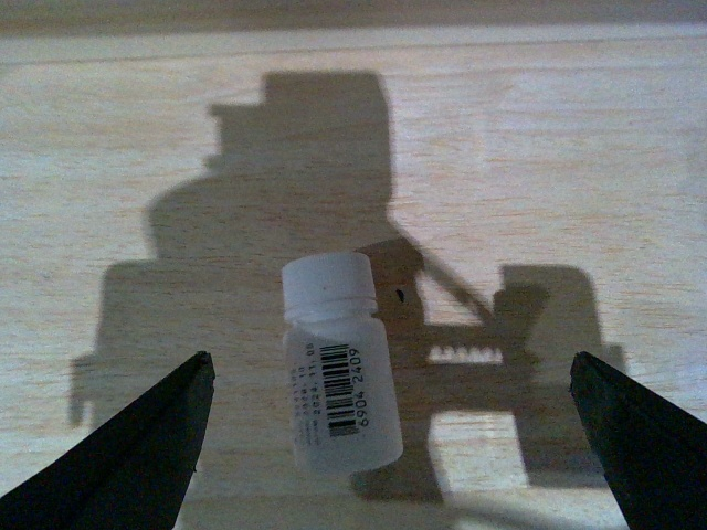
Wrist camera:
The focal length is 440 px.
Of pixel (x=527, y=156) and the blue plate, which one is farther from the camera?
Not in view.
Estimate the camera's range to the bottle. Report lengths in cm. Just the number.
11.0
